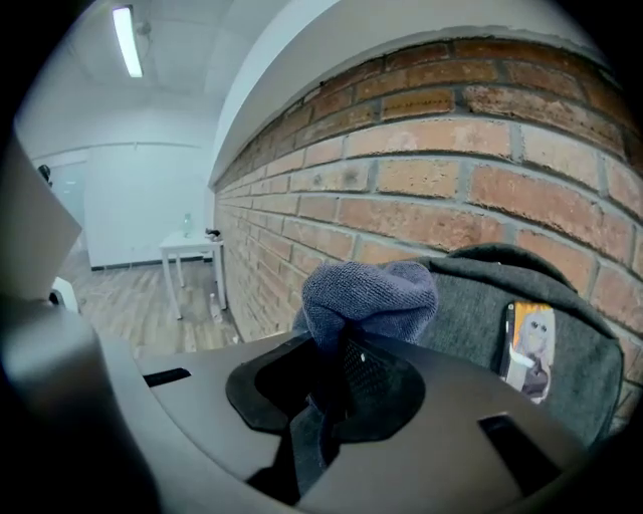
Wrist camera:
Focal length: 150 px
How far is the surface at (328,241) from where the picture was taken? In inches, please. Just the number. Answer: 10.9
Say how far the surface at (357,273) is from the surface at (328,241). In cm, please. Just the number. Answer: 19.3
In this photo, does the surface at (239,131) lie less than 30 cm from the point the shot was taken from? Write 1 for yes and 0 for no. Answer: 0
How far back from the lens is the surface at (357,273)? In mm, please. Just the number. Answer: 90
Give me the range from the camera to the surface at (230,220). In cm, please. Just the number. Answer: 98.0
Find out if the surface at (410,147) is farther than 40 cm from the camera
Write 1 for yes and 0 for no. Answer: 0
